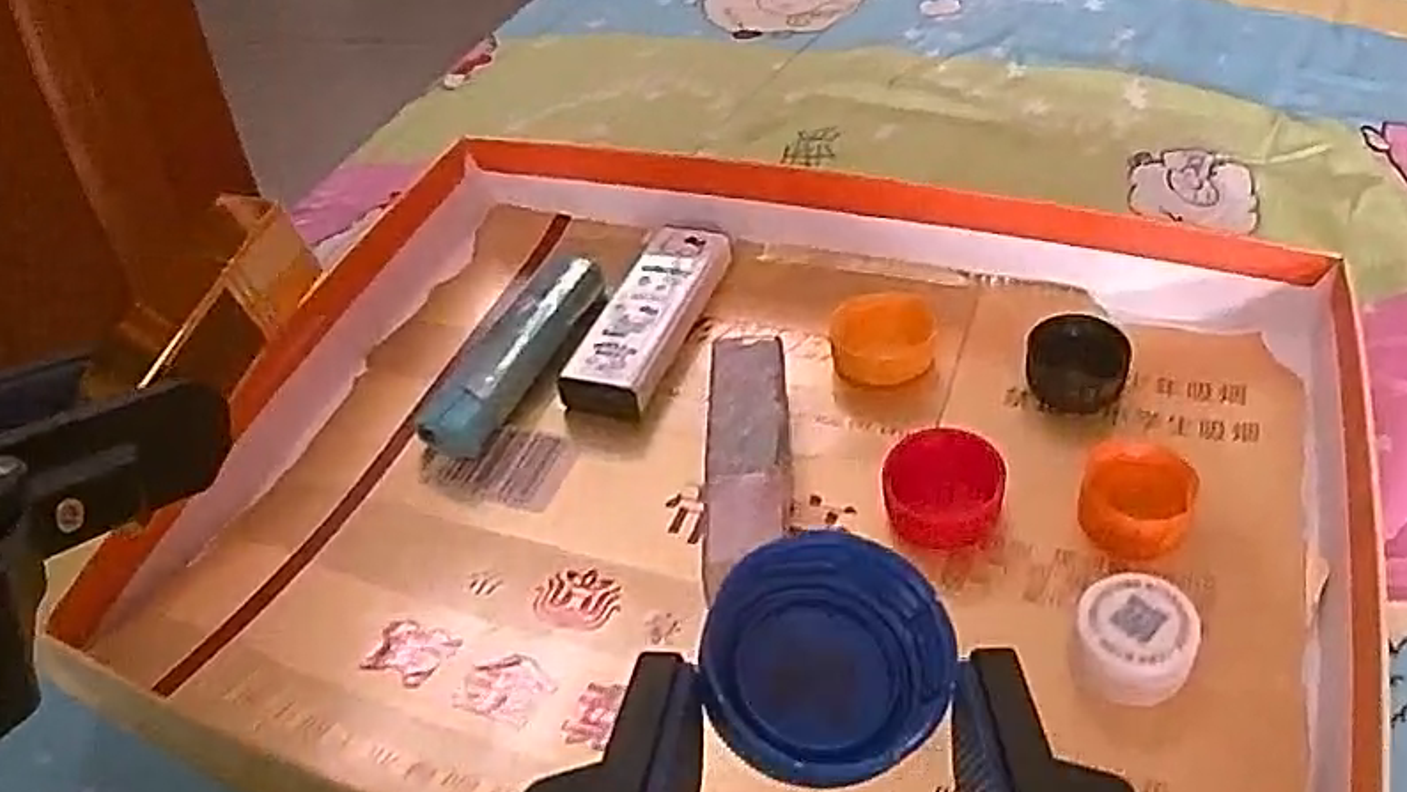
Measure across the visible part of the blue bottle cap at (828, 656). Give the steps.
Actual size ≈ 3.1 cm
Opposite edges: (828, 530), (828, 789)
Size in pixels = 789 - 530 = 259 px
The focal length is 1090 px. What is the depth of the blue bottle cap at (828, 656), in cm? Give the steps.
Depth = focal length · actual size / size in pixels = 1090 · 3.1 / 259 = 13.0 cm
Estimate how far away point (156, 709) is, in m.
0.205
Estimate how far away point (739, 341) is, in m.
0.298
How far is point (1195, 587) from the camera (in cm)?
25.4
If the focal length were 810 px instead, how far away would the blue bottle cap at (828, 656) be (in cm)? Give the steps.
Depth = focal length · actual size / size in pixels = 810 · 3.1 / 259 = 9.7 cm
